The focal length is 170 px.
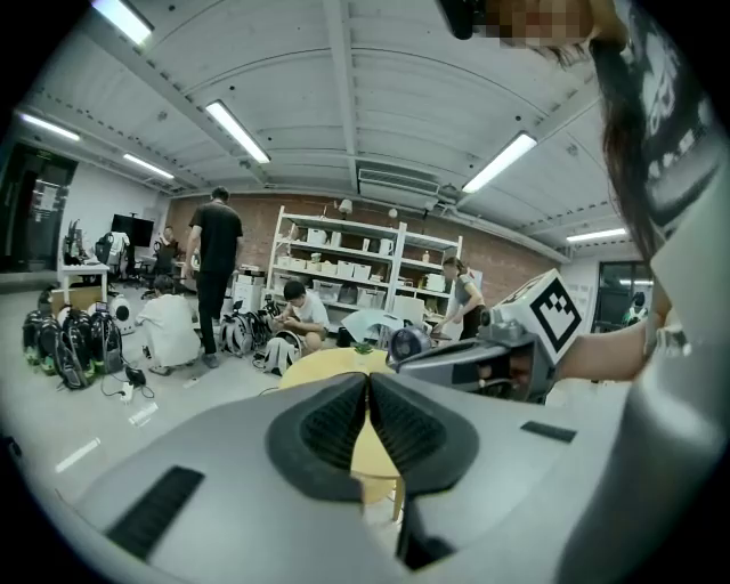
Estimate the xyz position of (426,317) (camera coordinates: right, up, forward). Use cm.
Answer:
(94.4, -44.2, 257.1)

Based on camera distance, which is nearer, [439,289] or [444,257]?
[439,289]

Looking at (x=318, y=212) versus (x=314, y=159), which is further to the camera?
(x=318, y=212)

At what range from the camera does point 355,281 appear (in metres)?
2.563

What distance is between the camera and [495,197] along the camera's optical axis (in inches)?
93.63

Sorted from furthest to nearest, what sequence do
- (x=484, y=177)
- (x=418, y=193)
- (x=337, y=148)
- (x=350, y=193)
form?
(x=350, y=193)
(x=418, y=193)
(x=337, y=148)
(x=484, y=177)

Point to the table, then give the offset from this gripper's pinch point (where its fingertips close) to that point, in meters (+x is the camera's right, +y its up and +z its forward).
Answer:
[330, 368], offset (-0.131, -0.226, 0.454)

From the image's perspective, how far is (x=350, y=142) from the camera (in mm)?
1705

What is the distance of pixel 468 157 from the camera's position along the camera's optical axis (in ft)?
5.642

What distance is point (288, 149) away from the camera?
6.963ft

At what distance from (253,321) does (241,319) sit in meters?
0.210

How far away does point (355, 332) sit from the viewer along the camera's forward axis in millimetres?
1773

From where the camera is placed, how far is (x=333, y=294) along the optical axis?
2.525 m

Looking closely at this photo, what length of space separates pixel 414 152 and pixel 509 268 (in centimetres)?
307.8

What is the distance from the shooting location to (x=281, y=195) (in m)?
3.038

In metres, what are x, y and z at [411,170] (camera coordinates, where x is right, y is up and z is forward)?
(0.698, 1.815, 2.268)

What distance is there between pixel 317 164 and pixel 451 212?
2.521 metres

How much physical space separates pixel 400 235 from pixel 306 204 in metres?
1.969
